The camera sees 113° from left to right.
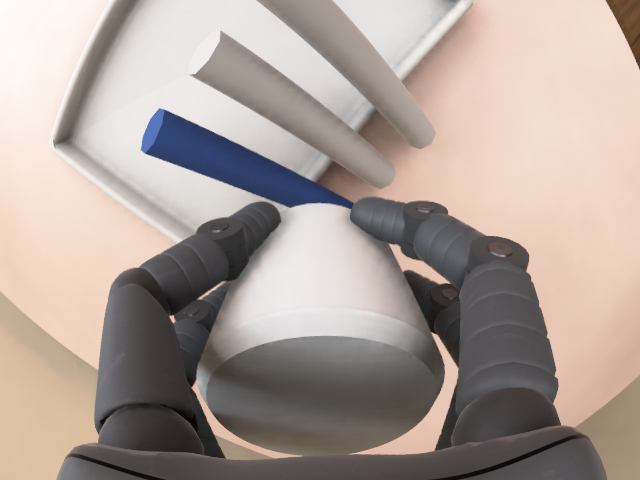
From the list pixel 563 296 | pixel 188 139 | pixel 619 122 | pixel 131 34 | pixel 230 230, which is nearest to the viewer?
pixel 230 230

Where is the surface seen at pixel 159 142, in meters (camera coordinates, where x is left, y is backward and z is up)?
(0.065, -0.117, 0.040)

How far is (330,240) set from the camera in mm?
102

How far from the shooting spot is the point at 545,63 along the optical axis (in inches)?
8.13

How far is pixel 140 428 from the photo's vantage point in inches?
1.50

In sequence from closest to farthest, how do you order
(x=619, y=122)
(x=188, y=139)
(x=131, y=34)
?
(x=188, y=139), (x=131, y=34), (x=619, y=122)

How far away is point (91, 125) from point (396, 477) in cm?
31.7

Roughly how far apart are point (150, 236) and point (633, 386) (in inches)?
80.42

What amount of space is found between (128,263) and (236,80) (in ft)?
0.87

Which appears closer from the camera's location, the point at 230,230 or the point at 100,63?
the point at 230,230

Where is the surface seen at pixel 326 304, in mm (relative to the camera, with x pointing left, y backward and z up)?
(-1, -73, -15)

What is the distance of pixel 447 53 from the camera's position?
0.21m

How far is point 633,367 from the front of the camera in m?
0.45

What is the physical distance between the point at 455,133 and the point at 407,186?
0.06 metres

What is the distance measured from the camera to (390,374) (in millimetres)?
77

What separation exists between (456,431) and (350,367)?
36mm

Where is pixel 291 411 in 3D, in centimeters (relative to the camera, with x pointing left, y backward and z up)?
(0.8, -8.5, -5.0)

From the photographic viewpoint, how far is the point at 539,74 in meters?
0.21

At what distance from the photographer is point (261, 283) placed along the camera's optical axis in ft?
0.28

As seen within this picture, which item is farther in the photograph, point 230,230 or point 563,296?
point 563,296

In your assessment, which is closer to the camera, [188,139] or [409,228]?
[409,228]

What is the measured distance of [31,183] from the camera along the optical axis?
25.3cm

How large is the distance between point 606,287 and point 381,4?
1.476 feet
